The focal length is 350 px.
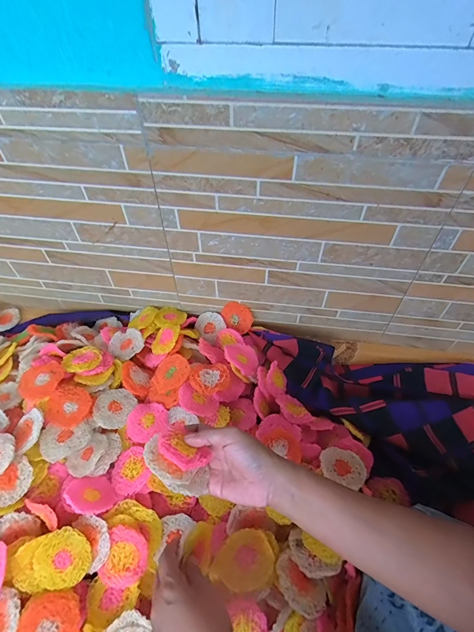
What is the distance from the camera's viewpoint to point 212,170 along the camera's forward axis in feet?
1.478

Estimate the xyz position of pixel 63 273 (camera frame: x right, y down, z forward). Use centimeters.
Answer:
(-32.7, -7.9, 65.1)

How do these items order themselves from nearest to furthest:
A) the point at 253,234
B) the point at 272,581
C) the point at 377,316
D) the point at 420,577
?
the point at 420,577
the point at 272,581
the point at 253,234
the point at 377,316

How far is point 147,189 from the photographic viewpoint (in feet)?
1.594

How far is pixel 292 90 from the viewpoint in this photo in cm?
37.9

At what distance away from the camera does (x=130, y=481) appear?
48.3 cm

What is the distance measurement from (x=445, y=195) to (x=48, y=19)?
19.06 inches

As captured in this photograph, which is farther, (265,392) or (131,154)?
(265,392)

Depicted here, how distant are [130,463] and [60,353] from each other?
228 mm

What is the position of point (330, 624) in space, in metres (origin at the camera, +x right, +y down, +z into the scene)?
(0.107, 0.352, 0.395)

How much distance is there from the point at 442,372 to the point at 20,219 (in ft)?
2.506

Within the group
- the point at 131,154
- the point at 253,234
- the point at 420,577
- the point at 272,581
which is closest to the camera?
the point at 420,577

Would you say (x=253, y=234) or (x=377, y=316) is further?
(x=377, y=316)

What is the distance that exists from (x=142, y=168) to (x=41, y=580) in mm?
524

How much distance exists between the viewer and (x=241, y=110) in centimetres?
39.1

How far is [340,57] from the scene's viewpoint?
351mm

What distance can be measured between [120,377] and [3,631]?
1.047 ft

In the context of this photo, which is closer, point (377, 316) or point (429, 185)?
point (429, 185)

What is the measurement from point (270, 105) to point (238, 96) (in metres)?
0.037

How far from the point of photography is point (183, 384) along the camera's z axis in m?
0.542

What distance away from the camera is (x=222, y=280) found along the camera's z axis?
60.5 centimetres

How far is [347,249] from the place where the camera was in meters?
0.512

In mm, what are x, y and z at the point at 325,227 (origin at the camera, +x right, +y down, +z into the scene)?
(124, -125, 487)
